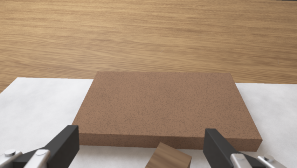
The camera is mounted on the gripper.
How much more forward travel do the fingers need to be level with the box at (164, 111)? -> Approx. 13.4 centimetres.
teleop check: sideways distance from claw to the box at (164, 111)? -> 3.0 centimetres right to line up with the box at (164, 111).
